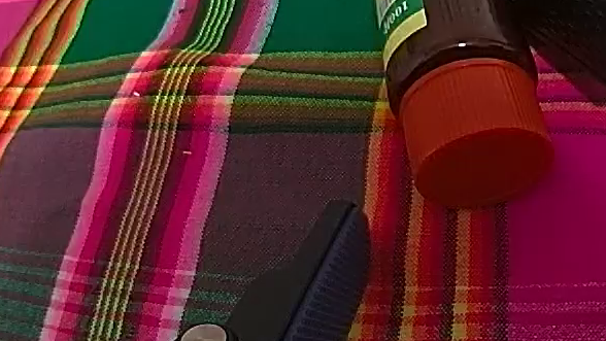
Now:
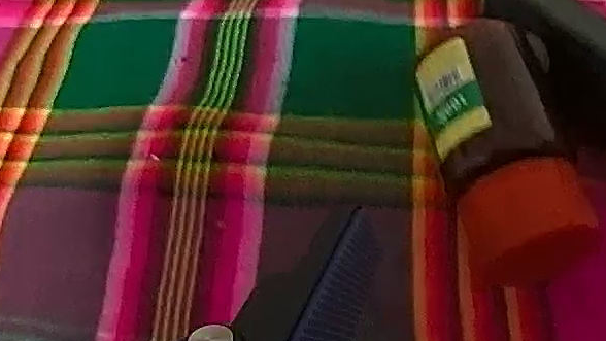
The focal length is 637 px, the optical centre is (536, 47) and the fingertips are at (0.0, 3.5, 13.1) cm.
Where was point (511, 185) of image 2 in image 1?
[445, 88]
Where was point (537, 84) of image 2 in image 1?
out of view
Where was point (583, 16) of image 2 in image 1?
out of view
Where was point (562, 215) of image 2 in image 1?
[501, 119]
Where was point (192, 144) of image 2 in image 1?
[170, 80]
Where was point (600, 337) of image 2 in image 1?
[560, 266]
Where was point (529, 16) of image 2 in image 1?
out of view
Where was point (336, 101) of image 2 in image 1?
[316, 37]
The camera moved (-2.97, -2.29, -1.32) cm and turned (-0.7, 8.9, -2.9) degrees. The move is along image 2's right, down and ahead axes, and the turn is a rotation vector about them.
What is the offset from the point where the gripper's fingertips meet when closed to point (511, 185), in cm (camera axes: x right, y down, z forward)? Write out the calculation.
Match in image 1: (445, 88)
Lens distortion: small
Corrected for the turn = (445, 88) rotated by (0.7, -8.9, 2.9) degrees = (339, 74)
Parallax in x = 339 - 511 = -172 px
Pixels from centre = 339 - 536 = -197 px
Depth = (focal length * move right - pixels from centre * move ahead) / parallax = (637 * (-2.97) - (-197) * (-1.32)) / (-172) = (-1891.89 - 260.04) / (-172) = -2151.93 / (-172) = 12.5 cm
Right of the camera = (x - centre x) * depth / focal length = (511 - 536) * 12.5 / 637 = -0.5 cm
Down from the camera = (y - centre y) * depth / focal length = (185 - 47) * 12.5 / 637 = 2.7 cm
From the fingertips = (right, down, depth) - fingertips = (-0.5, 2.7, 12.5) - (0.0, 3.5, 13.1) = (-0.5, -0.8, -0.6) cm
Would closing now pinch that exact spot? yes
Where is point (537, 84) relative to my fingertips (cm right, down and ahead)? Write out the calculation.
Match in image 1: out of view, so can't triangulate
Depth by eye ~ 14.1 cm
Right of the camera = (x - centre x) * depth / focal length = (537 - 536) * 14.1 / 637 = 0.0 cm
Down from the camera = (y - centre y) * depth / focal length = (84 - 47) * 14.1 / 637 = 0.8 cm
From the fingertips = (right, down, depth) - fingertips = (0.0, 0.8, 14.1) - (0.0, 3.5, 13.1) = (0.0, -2.7, 1.0) cm
Would closing now pinch that exact spot? no
